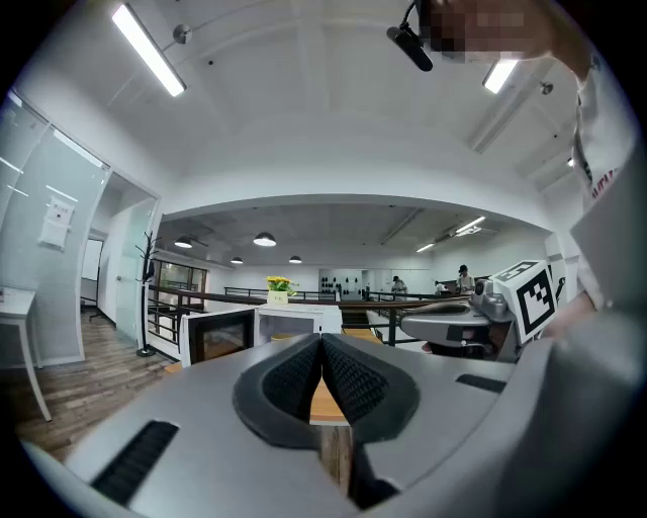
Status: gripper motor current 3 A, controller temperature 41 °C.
between the spot at 295,126 and the spot at 244,301 which is further from camera
Reply in plain English.

It's the spot at 295,126.

How far off is the yellow flower pot at 279,295 from whoever took this picture? A rough figure will do. Reply in plain English.

Roughly 0.8 metres.

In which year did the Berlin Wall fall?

The Berlin Wall fell in 1989.

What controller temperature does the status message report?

The status message reports a controller temperature of 41 °C.

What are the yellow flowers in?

A small pale pot.

Distance of the spot at 456,188 from the lens? A rough figure will do. Reply in plain English.

That's 1.5 metres.

Compute the depth of the microwave at 294,325 in camera coordinates. A rough figure will do. Reply in plain English.

I'd estimate 0.9 metres.

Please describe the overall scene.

The scene is a spacious indoor area with white walls, a white ceiling and bright lights, viewed past a grey gripper with black fingers. A glass partition and a wooden floor are on the left, while dark railings and a few people are visible in the background. On the right, there is a white object bearing a black-and-white square marker, and part of a person is visible at the upper right.

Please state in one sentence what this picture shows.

The picture shows a wide-angle view from a gripper inside a bright white room, with railings and a pot of yellow flowers in the background.

